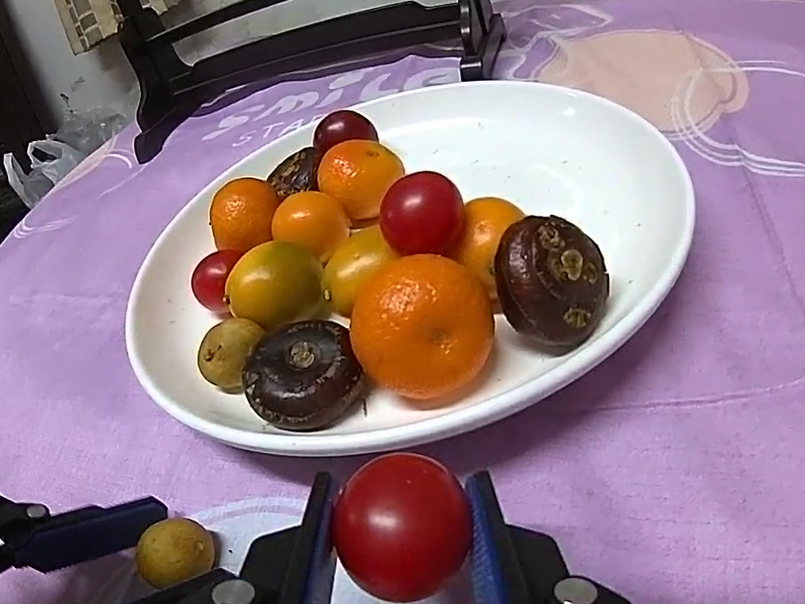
If tape were laid horizontally from the left edge of the picture, which would it reach only using more tape, the small yellow-brown fruit seen at column 176, row 551 or the red cherry tomato seen at column 402, row 527? Answer: The red cherry tomato.
Someone named the side of the small yellow-brown fruit seen at column 176, row 551 that the red cherry tomato seen at column 402, row 527 is on and got it wrong. Which side did they name, right or left? Answer: Left.
Does the left side of the frame lie nearer to the white oval plate seen at column 270, row 437 than the right side does? Answer: Yes.
